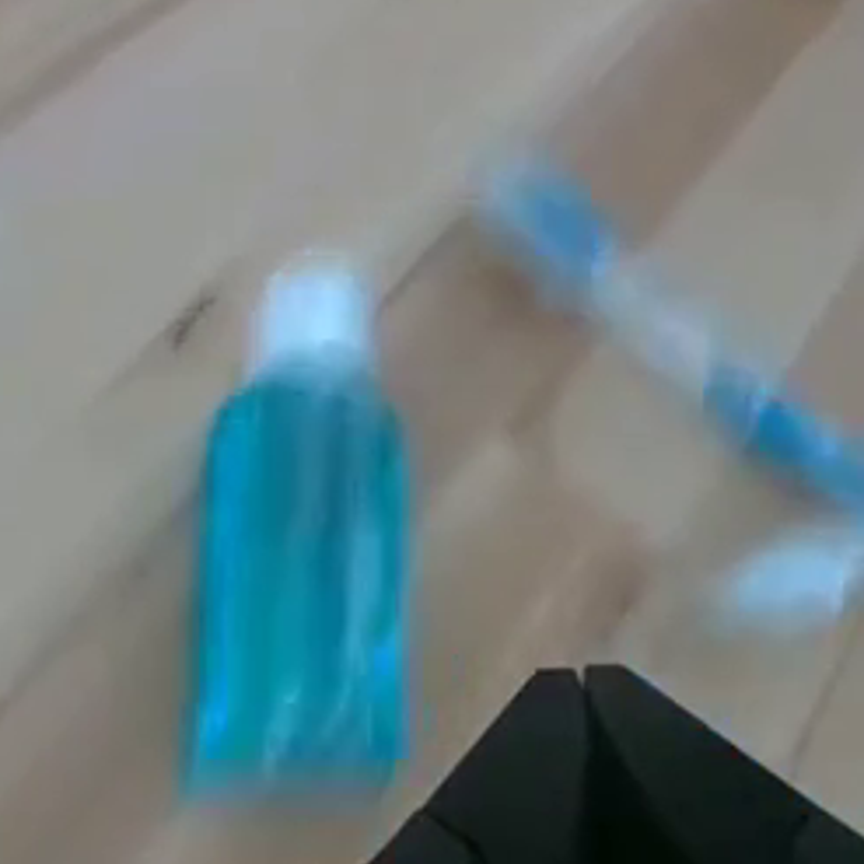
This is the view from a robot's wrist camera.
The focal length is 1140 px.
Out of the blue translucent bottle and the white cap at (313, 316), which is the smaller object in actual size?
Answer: the white cap
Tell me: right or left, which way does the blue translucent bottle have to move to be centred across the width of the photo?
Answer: right
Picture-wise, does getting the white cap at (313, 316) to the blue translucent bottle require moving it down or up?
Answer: down
